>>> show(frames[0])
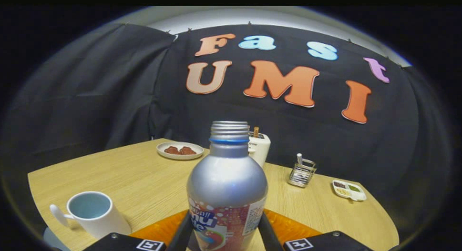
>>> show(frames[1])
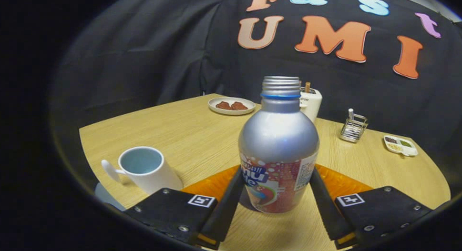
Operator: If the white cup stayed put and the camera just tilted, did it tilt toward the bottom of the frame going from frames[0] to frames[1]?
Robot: yes
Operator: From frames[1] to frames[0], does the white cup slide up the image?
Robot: no
